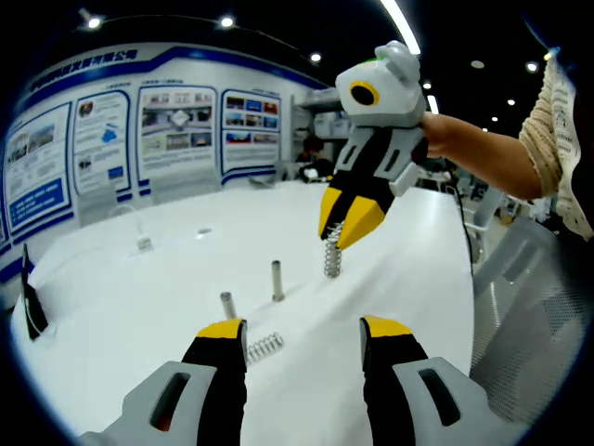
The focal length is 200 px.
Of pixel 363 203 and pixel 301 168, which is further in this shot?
pixel 301 168

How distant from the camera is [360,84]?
0.415 feet

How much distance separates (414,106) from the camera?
0.124 meters

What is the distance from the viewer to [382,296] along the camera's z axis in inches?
10.01

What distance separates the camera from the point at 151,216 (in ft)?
2.017

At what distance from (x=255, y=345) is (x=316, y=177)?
1.231 m

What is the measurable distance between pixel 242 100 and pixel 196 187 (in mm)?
1717

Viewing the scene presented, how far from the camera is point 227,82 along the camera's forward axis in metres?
1.779

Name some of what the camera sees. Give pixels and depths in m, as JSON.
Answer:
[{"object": "loose spring", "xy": [264, 347], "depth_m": 0.178}]

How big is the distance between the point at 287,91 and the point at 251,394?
3201 mm

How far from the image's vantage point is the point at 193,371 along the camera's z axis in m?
0.051

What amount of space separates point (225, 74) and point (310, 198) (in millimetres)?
2127

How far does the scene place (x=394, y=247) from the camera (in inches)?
15.92

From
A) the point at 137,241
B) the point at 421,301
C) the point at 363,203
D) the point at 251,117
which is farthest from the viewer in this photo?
the point at 251,117

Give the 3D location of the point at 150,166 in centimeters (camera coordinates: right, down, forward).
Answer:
(-149.8, -61.5, 149.1)

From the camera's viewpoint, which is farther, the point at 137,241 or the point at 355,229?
the point at 137,241

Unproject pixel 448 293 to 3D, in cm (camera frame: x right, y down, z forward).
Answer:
(24.1, 10.6, 24.0)

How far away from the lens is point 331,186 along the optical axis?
184mm
